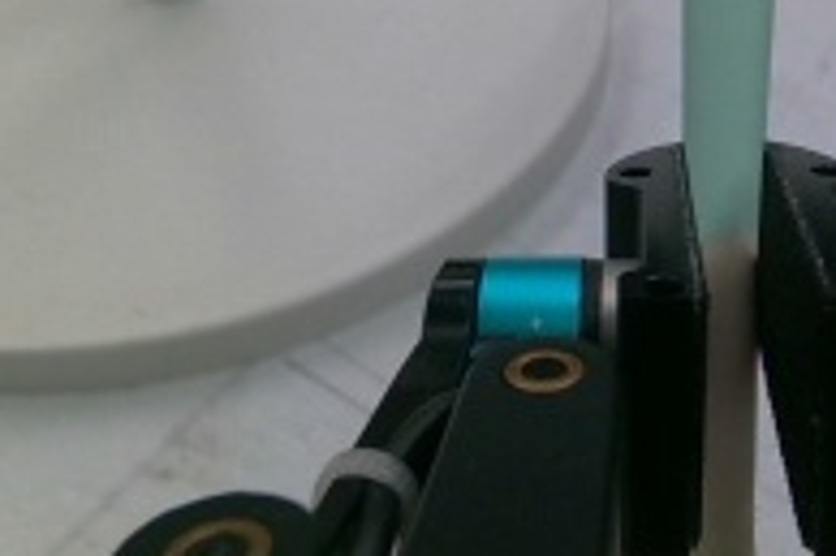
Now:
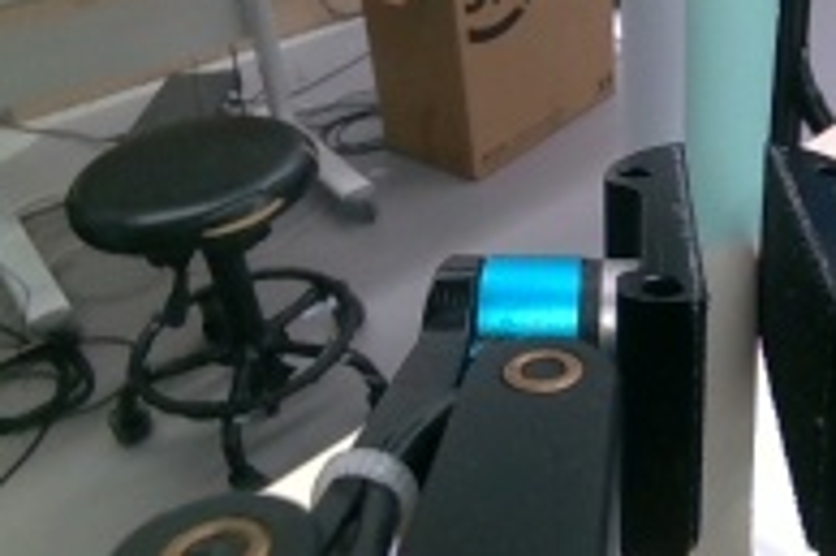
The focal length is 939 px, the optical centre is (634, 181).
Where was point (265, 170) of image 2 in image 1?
out of view
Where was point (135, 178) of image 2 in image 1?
out of view
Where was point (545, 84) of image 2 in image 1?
out of view
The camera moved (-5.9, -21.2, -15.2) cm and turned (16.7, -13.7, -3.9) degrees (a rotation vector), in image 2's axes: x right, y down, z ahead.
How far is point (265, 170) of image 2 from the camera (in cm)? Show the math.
Same point in image 1: out of view, so can't triangulate
Depth by eye ≈ 121.9 cm
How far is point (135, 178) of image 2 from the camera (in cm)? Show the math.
Same point in image 1: out of view, so can't triangulate
Depth by eye ≈ 120.3 cm
